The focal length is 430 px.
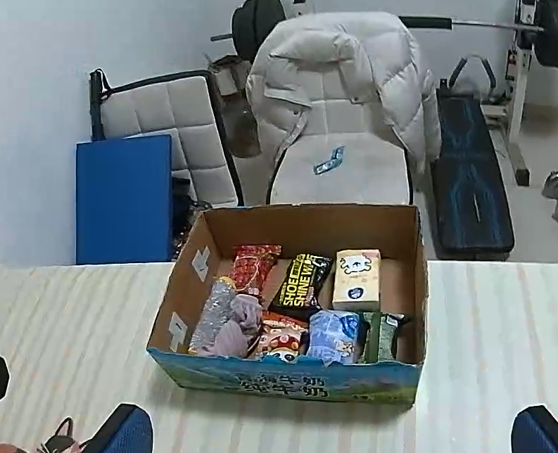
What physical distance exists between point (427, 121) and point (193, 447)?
124.7 cm

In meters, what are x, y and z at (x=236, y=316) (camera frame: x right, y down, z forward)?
(-0.057, 0.117, 0.565)

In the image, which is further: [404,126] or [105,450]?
[404,126]

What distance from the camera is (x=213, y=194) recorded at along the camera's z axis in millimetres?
1316

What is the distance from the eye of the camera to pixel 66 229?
1.121 m

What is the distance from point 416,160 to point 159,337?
1.138 m

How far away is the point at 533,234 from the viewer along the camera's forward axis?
1.515m

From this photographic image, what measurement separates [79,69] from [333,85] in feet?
2.614

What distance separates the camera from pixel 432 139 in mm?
1468

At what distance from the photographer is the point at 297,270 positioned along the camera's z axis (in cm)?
64.7

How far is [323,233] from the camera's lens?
0.650m

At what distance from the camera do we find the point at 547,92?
6.365 feet

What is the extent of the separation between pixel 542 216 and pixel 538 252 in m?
0.220

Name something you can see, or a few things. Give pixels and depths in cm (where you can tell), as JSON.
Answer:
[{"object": "open cardboard box", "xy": [422, 285], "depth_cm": 50.9}, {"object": "blue packet", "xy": [334, 338], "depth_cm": 52.5}, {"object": "crumpled clear bottle", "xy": [214, 317]}, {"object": "tissue pack", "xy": [357, 278], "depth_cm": 58.2}]

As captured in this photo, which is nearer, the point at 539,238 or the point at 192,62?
the point at 539,238

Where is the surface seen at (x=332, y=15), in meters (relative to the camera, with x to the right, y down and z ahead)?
(0.152, -0.681, 1.275)

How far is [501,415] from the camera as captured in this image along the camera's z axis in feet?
1.483

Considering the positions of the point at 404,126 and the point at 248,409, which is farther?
the point at 404,126
